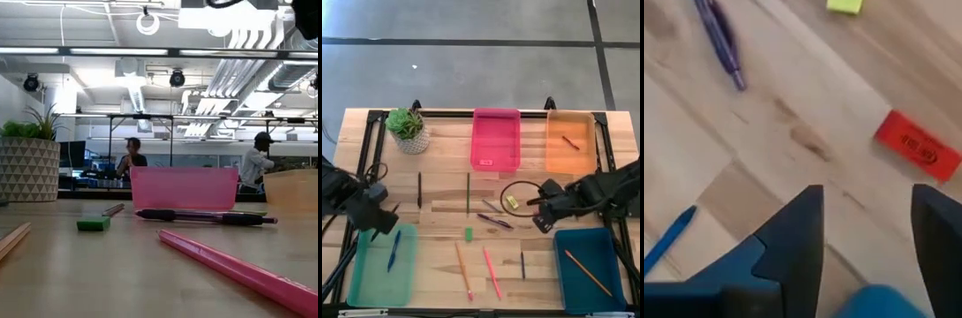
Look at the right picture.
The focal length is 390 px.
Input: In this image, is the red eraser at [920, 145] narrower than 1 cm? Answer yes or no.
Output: No.
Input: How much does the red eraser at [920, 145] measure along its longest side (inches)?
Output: 2.0 in.
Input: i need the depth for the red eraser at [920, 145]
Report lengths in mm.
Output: 228 mm.
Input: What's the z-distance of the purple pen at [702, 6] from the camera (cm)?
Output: 24.3 cm.
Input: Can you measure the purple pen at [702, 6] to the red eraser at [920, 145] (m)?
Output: 0.159 m.
